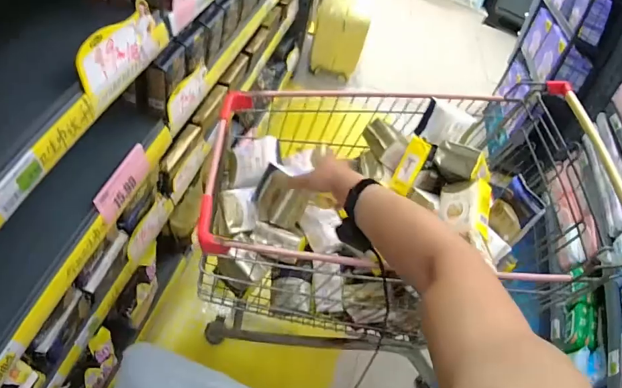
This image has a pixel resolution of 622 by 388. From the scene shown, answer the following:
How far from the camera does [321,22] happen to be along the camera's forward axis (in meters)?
1.759

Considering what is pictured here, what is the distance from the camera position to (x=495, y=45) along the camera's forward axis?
105.57 inches

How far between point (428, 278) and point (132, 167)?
0.529 metres

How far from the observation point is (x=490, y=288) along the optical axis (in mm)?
370

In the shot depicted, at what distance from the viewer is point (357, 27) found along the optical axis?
1.756 m

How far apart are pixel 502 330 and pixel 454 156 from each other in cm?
49.9

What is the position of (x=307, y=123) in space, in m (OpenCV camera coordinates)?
(-0.013, -0.293, 1.725)

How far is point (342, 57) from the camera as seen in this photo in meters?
1.887

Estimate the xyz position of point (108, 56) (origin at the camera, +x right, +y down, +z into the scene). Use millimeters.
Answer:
(-260, -179, 469)

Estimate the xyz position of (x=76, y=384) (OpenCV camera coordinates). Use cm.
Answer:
(-45.6, 42.3, 69.6)

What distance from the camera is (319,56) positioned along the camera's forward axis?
1906 mm

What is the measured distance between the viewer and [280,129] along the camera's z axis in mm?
1723

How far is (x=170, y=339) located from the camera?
107.0cm

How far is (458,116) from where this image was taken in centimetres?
81.0
